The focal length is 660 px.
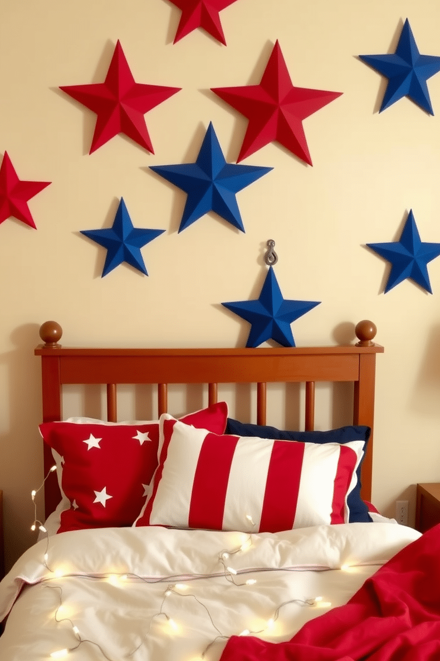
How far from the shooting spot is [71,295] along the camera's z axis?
2.20 m

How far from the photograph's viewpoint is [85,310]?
2.21m

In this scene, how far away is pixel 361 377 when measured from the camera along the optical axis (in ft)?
7.38

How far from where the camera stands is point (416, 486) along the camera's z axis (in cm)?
243

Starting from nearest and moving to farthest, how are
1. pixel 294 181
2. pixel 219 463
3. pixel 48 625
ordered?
pixel 48 625
pixel 219 463
pixel 294 181

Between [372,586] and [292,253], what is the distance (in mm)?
1159

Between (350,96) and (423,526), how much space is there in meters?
1.52

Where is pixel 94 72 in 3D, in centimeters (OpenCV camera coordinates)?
(-41, -83, 213)

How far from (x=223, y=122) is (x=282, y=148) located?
216 mm

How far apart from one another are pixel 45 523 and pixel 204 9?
5.61ft

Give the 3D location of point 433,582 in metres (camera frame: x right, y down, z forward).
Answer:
(0.46, 0.55, 1.46)

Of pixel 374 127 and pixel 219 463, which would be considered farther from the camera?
pixel 374 127

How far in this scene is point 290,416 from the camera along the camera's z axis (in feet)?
7.66

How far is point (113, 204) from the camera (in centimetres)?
218

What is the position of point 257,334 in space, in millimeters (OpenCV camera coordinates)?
(127, 14, 2251)

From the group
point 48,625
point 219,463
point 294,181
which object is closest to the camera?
point 48,625

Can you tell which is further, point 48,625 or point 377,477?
point 377,477

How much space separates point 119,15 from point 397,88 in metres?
0.95

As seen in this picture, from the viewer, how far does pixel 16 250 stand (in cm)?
216

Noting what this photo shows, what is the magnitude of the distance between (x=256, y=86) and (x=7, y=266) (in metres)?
1.01

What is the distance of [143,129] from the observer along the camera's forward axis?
7.02 feet

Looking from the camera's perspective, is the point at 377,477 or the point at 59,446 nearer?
the point at 59,446

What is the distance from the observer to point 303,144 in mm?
2203
